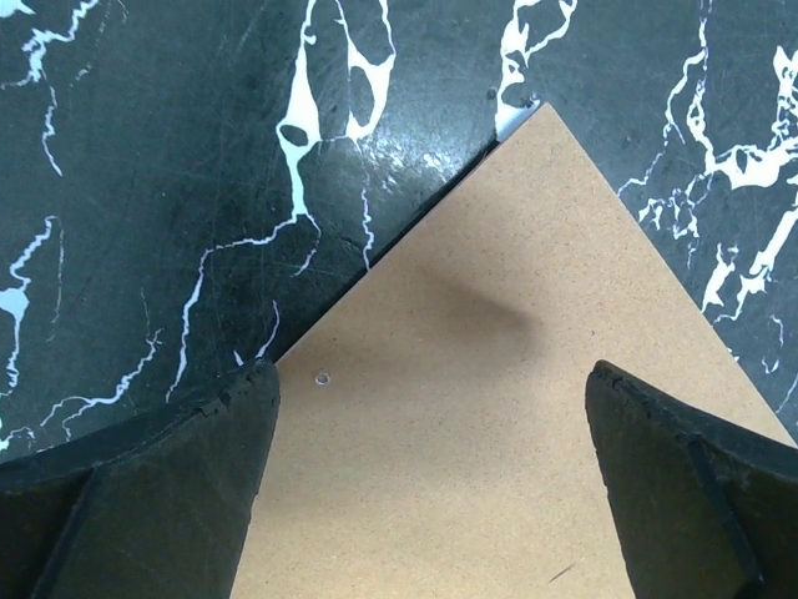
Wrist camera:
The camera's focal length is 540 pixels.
The separation between the fingertips and the brown board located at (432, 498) measures 5.8 centimetres.
